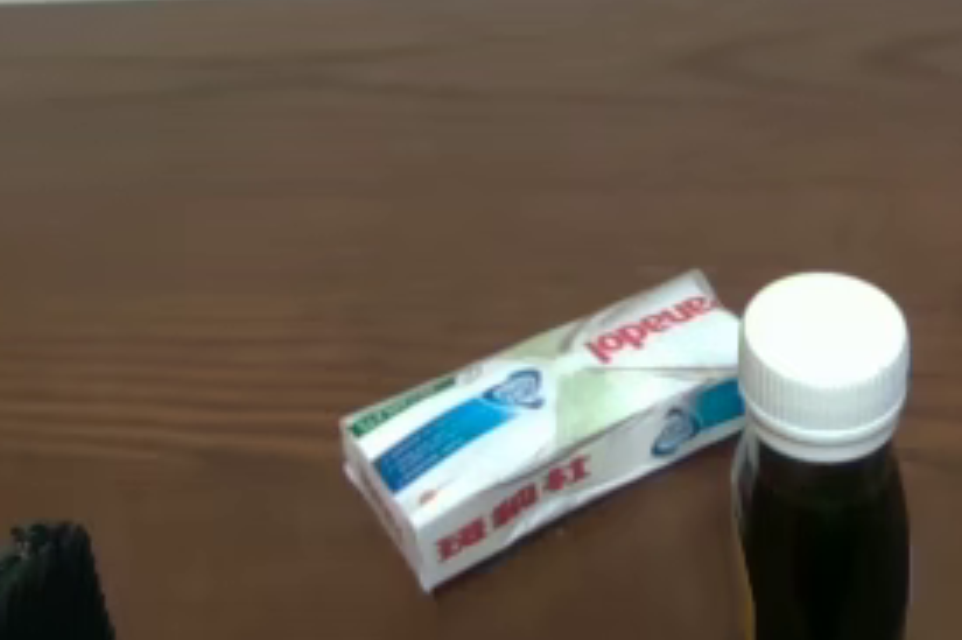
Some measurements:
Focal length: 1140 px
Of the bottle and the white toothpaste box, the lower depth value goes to the bottle.
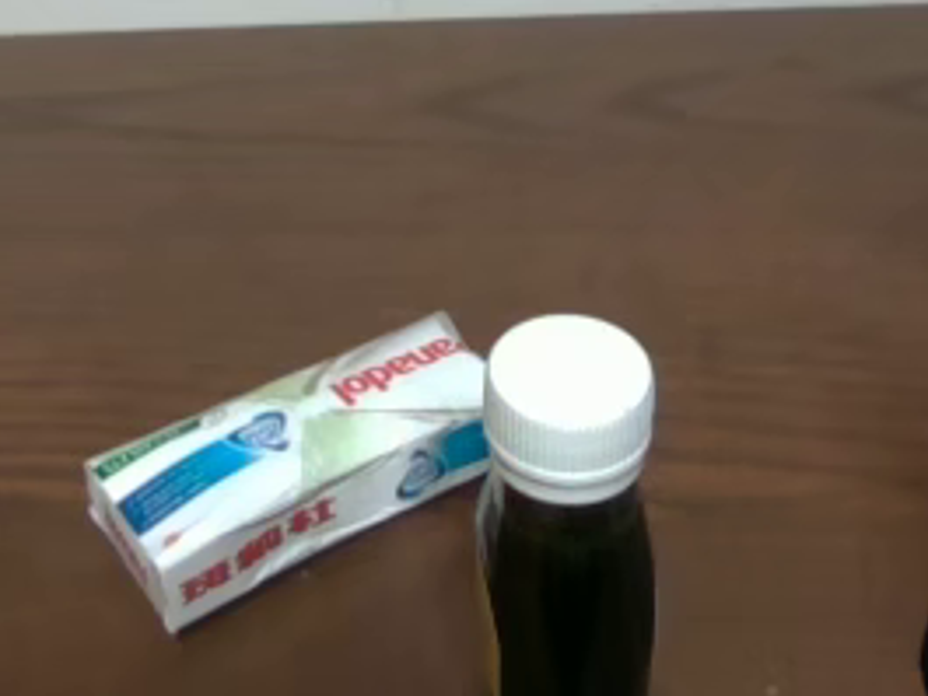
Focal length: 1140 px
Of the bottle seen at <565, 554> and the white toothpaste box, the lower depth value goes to the bottle.
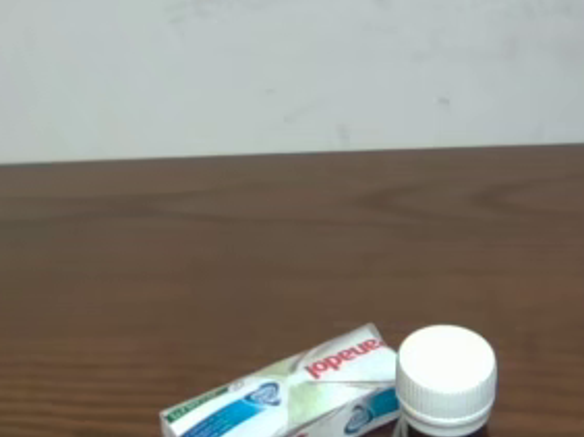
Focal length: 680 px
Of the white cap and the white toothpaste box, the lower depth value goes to the white cap.
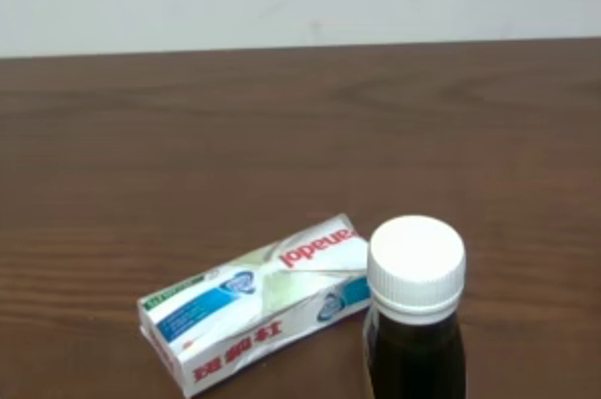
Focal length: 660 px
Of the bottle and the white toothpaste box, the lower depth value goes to the bottle.
